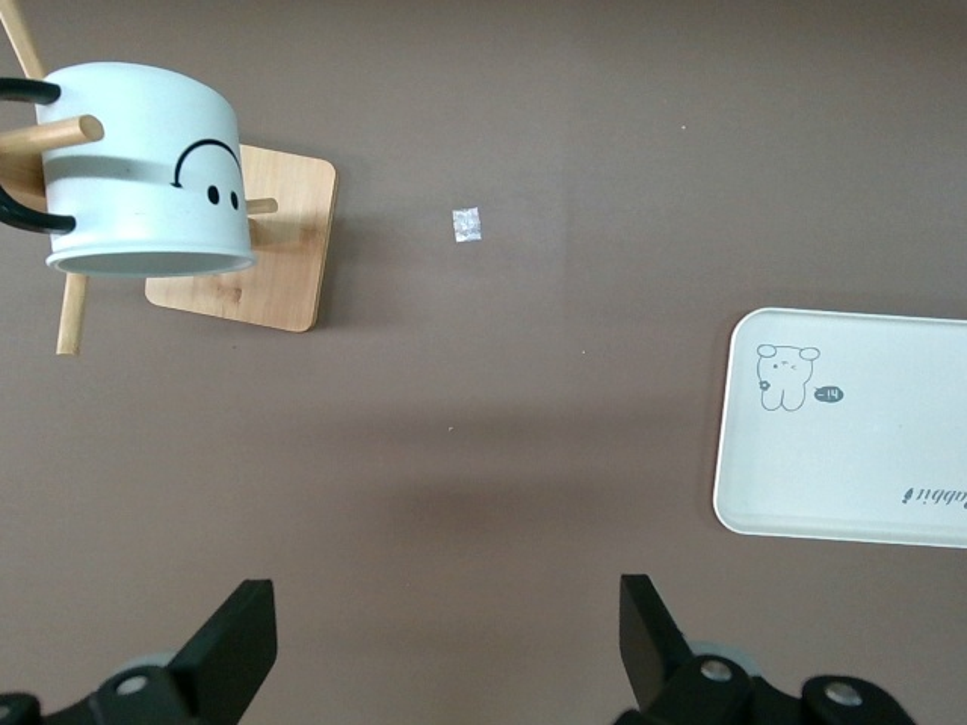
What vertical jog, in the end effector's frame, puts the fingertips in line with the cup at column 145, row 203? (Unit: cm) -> Go 12.9 cm up.
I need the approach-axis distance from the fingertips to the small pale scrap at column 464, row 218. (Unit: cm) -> I'd say 40.1 cm.
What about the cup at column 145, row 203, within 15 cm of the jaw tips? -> No.
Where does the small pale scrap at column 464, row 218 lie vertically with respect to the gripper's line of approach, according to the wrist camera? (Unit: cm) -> The small pale scrap at column 464, row 218 is 16.9 cm up.
